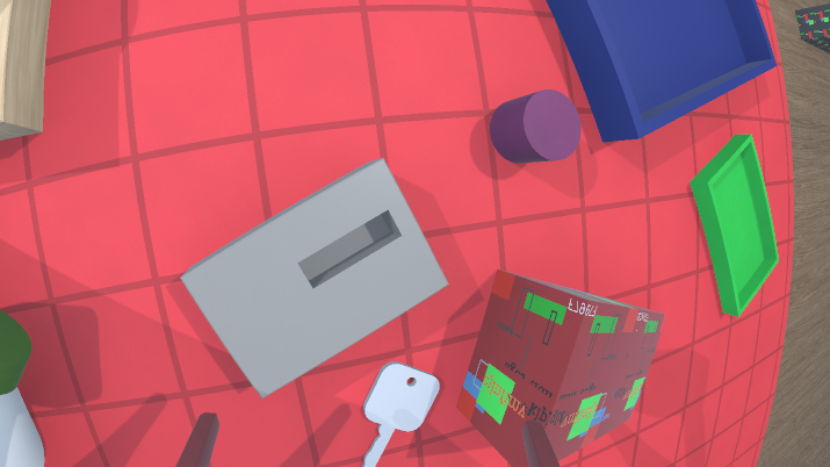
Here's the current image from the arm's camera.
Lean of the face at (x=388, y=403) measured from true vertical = 90 deg
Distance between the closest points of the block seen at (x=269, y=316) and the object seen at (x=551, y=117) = 48 mm
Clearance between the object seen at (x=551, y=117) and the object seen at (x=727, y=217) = 103 mm
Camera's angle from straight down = 20 deg
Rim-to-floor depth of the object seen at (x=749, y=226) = 9 mm
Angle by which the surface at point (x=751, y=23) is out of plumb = 0 deg
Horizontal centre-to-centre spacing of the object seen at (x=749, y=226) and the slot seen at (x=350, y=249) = 239 mm
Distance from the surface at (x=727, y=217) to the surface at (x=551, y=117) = 159 mm
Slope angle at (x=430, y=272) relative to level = 0 deg
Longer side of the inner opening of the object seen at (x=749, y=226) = 86 mm
